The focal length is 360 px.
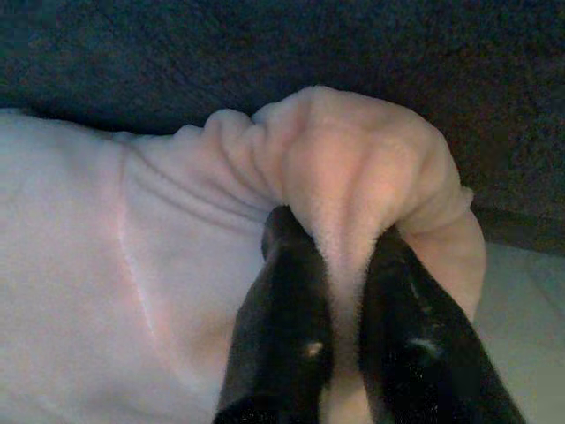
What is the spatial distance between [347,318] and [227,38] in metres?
0.066

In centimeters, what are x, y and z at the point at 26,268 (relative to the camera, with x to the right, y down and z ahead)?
(-7.5, 1.8, 10.4)

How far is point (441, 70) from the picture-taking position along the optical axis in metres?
0.077

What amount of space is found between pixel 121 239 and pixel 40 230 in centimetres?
2.4

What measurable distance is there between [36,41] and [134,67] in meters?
0.026

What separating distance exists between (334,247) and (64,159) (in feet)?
0.298

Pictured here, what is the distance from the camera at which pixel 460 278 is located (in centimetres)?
11.2

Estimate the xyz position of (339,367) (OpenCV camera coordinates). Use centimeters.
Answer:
(1.1, 3.2, 7.1)

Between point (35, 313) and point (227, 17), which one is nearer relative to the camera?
point (227, 17)

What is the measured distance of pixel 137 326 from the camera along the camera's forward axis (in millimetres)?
103

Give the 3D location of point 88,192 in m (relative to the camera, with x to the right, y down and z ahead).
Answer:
(-0.058, -0.005, 0.107)

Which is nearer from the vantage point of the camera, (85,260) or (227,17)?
(227,17)

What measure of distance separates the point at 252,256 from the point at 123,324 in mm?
42

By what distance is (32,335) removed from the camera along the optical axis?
10.6 cm

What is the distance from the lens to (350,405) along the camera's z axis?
73 mm

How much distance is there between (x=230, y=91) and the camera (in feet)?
0.318

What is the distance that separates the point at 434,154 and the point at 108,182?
0.304ft

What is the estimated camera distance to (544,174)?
0.368 ft

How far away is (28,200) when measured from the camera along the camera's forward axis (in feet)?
0.347

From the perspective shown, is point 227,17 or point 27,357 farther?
point 27,357

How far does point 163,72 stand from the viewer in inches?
3.78
